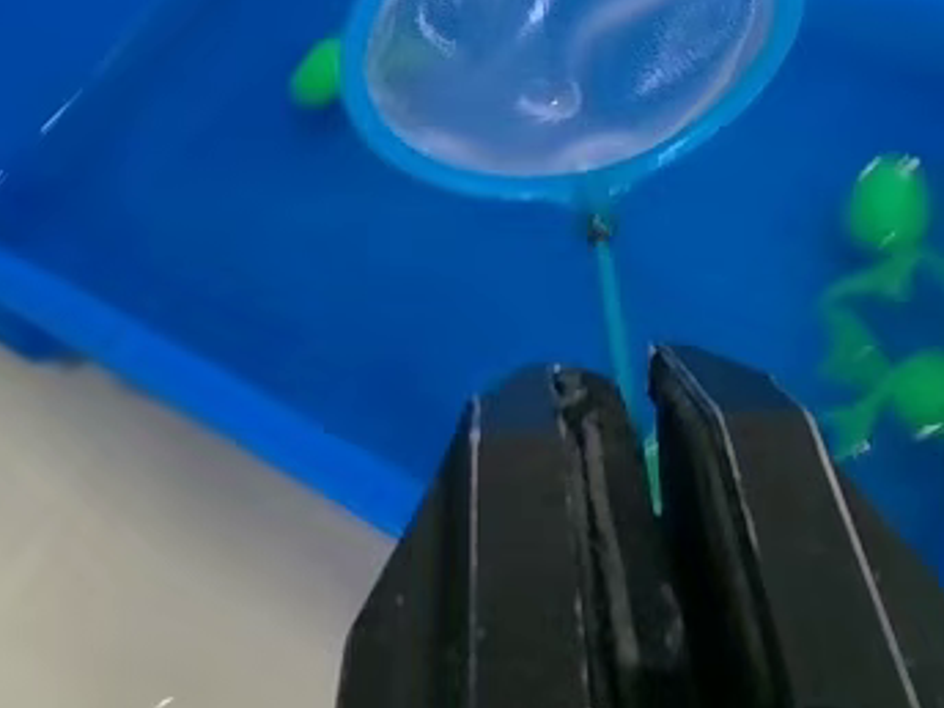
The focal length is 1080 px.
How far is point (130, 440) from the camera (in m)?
0.301
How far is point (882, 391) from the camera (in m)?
0.224
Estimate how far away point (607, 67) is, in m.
0.188
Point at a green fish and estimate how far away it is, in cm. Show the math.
Pixel: (942, 391)
Endpoints: (908, 357), (927, 437)
Span in pixels = sqrt((927 - 908)**2 + (437 - 357)**2) = 82 px
Physical span ~ 1.7 cm
Distance from the camera = focal length * physical span / span in pixels = 1080 * 1.7 / 82 = 22.4 cm
